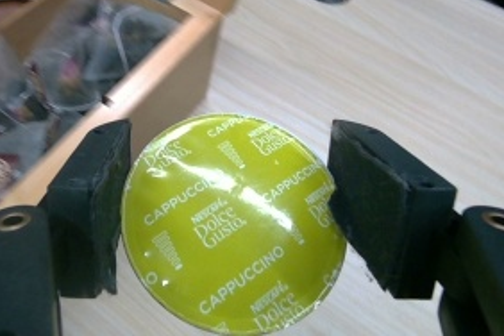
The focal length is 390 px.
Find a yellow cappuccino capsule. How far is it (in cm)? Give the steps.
Location: (235, 240)
Endpoints: (124, 224), (335, 224)
Size in pixels = 335 - 124 = 211 px
Real size ≈ 4.3 cm
Depth = focal length · real size / size in pixels = 390 · 4.3 / 211 = 7.9 cm
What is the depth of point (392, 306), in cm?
20.5
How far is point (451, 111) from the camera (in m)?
0.284
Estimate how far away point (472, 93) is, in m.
0.296
